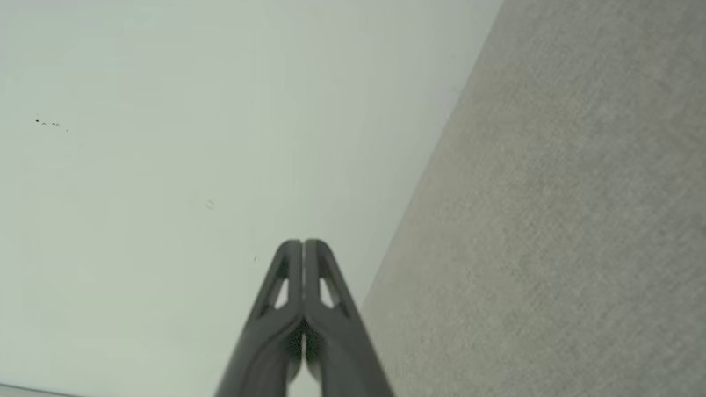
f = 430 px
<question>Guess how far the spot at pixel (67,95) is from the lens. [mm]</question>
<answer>569mm</answer>
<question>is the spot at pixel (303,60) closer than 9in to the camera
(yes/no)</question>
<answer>no</answer>
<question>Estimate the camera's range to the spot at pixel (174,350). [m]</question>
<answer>0.876m</answer>
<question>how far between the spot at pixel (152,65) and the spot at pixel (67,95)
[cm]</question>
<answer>13.8cm</answer>
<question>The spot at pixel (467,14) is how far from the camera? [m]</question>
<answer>0.554m</answer>
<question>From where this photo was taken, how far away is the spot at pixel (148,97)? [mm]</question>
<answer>580mm</answer>
